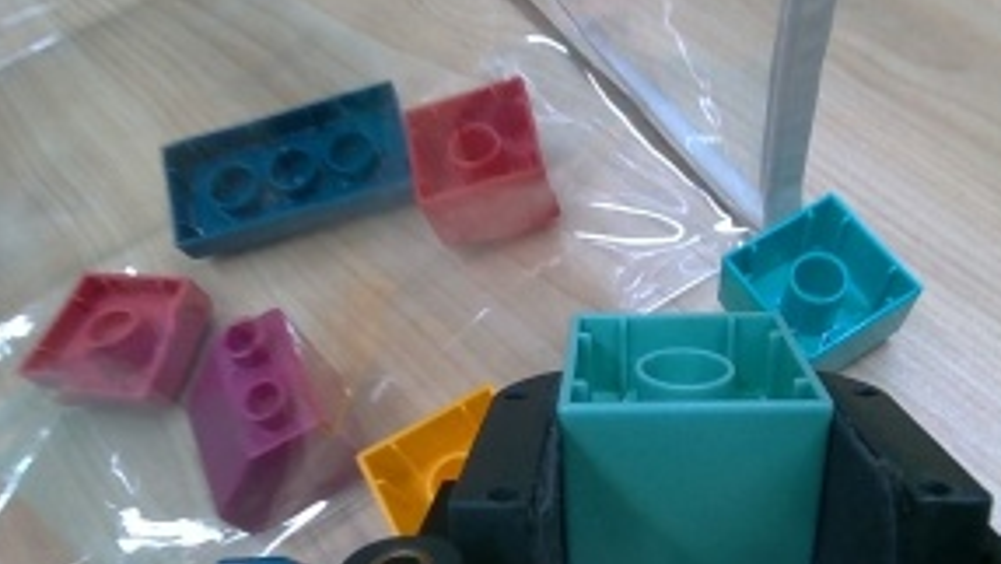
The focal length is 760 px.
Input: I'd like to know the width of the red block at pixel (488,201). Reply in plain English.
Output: roughly 3.2 centimeters
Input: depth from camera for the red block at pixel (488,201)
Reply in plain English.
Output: About 18.5 centimeters.
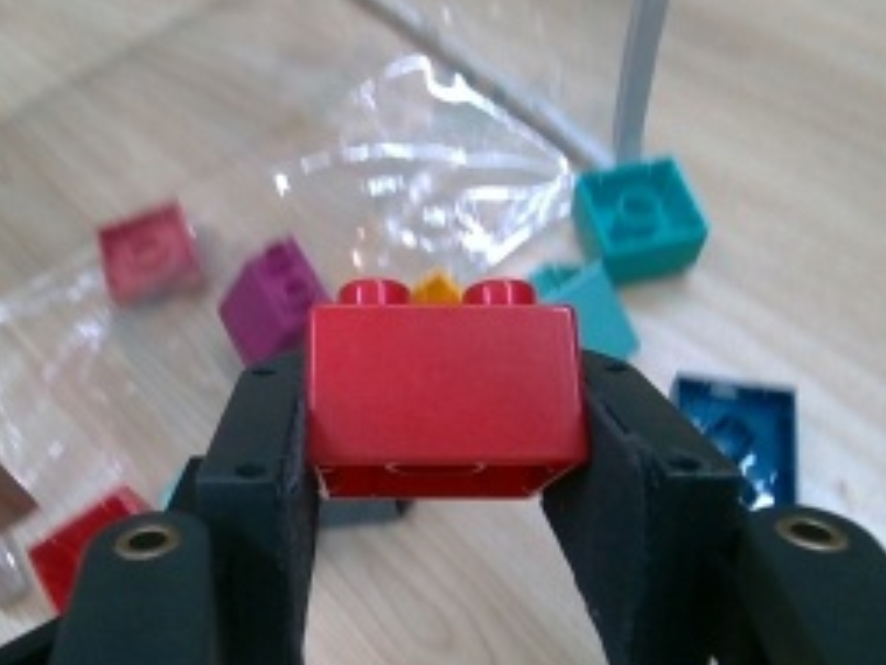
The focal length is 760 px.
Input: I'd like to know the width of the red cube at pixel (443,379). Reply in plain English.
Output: roughly 3.2 centimeters
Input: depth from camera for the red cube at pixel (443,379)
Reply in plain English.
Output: About 9.1 centimeters.
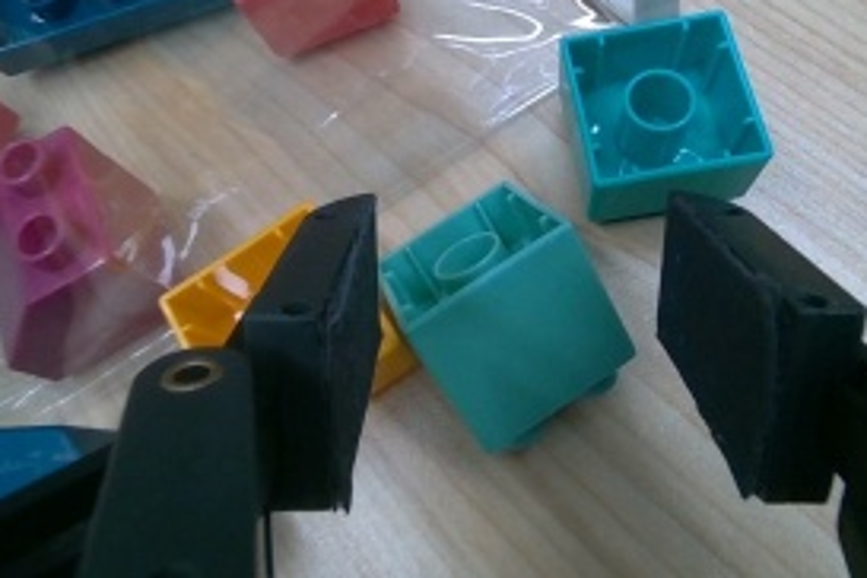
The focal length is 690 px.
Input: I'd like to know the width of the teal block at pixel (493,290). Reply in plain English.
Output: roughly 3.1 centimeters
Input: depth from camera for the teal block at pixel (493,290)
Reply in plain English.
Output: About 10.8 centimeters.
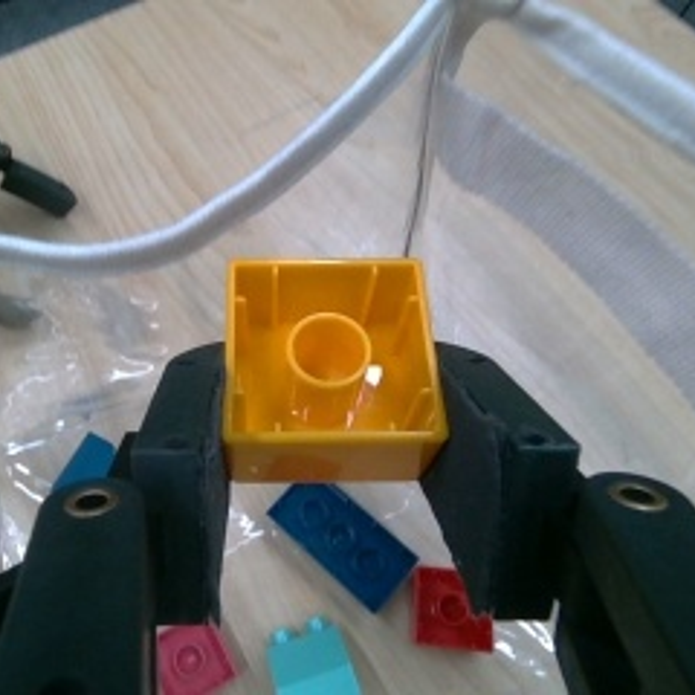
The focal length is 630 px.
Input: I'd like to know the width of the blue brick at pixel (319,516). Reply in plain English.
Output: roughly 3.1 centimeters
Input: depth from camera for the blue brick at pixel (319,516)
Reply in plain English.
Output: About 28.3 centimeters.
